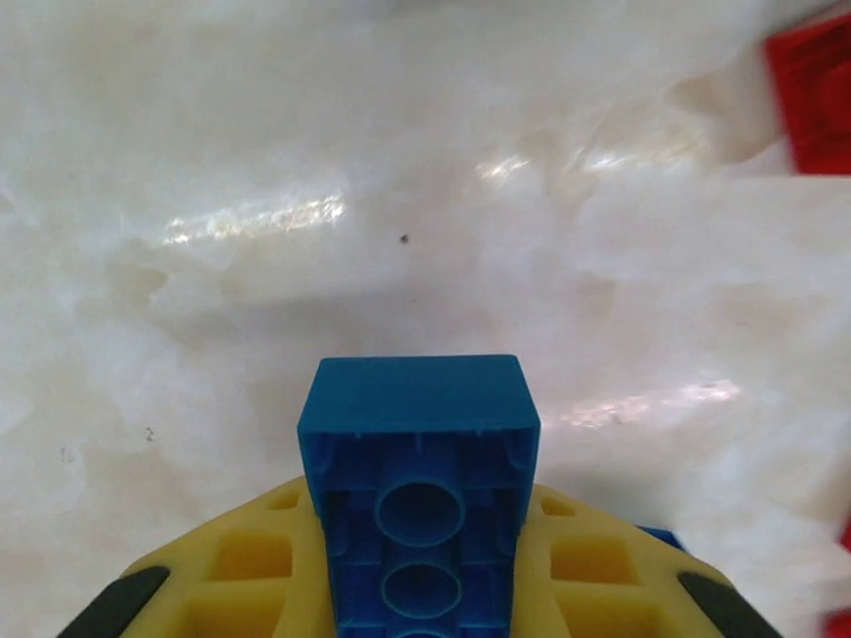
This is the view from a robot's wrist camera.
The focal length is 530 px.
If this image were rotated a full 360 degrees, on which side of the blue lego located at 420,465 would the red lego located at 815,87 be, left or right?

right

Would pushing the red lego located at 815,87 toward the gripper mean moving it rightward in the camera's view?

no

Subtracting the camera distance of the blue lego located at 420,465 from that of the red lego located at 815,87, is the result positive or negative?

positive

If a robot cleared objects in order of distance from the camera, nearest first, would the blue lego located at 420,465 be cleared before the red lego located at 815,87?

yes

